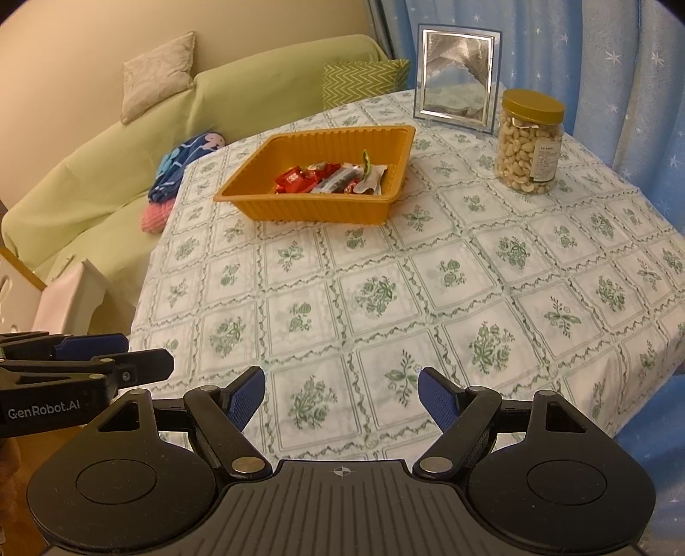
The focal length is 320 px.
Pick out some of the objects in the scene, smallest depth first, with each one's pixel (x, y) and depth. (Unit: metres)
- plastic jar of nuts: [531, 131], 0.336 m
- silver snack packet: [370, 184], 0.446 m
- silver snack packet: [337, 182], 0.459 m
- silver picture frame: [458, 67], 0.469 m
- red candy packet: [293, 180], 0.474 m
- orange plastic basket: [251, 189], 0.493 m
- beige pillow: [150, 78], 1.111 m
- green zigzag pillow: [343, 83], 1.117 m
- pink cushion: [155, 217], 1.123 m
- blue patterned cloth: [169, 175], 1.152 m
- green sofa: [90, 206], 1.436 m

